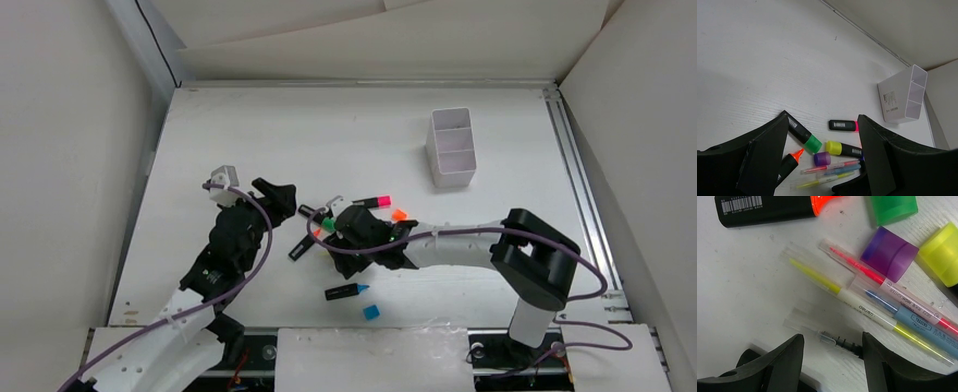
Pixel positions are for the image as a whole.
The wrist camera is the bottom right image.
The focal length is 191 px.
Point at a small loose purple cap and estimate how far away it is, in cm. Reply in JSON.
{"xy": [889, 253], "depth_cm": 12.3}
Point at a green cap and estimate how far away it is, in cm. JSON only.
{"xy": [894, 208], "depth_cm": 11.4}
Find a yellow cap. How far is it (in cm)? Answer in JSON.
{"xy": [951, 253], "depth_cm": 11.5}
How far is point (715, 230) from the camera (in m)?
0.151
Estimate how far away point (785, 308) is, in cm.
15.8
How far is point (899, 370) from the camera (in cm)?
7.6
